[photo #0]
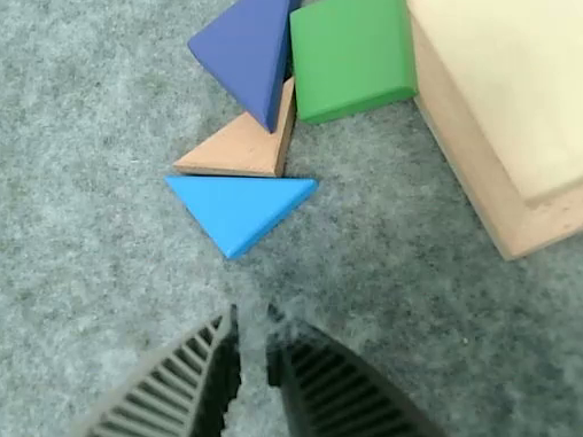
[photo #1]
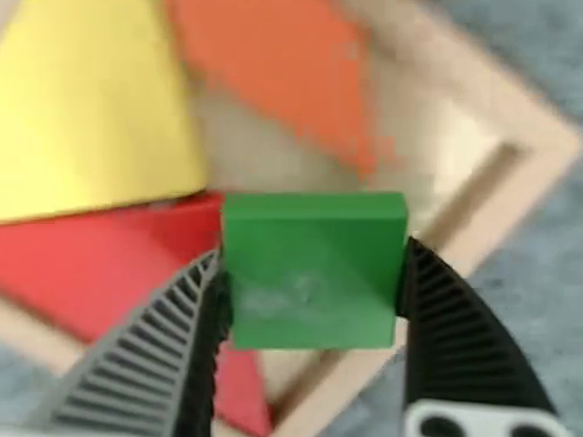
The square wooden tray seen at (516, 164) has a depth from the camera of 12.5 cm.
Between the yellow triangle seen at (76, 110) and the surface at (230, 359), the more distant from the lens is the surface at (230, 359).
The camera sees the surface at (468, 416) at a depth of 7.7 cm.
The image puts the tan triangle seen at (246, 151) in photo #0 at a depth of 16.2 cm.
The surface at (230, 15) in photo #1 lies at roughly 11.4 cm from the camera.
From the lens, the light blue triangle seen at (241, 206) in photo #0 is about 15.7 cm away.
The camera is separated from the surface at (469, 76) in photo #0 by 15.8 cm.
